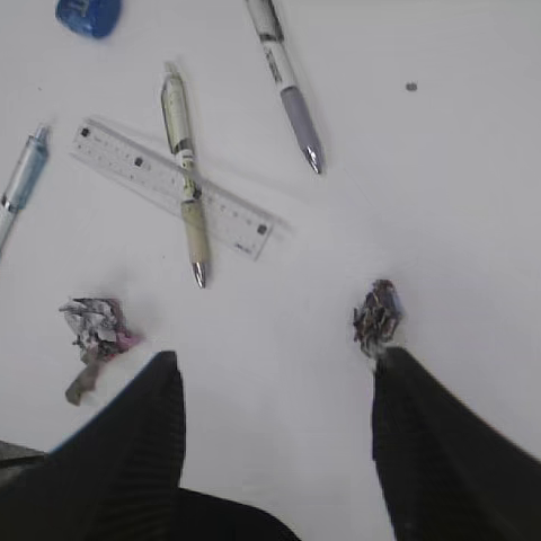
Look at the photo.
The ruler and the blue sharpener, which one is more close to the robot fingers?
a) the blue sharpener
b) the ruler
b
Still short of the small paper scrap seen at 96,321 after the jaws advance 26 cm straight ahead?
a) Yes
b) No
b
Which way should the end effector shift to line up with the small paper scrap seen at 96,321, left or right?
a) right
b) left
b
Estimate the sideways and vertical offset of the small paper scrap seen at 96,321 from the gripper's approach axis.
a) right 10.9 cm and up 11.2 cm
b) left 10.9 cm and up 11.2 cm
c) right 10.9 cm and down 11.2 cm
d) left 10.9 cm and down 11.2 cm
d
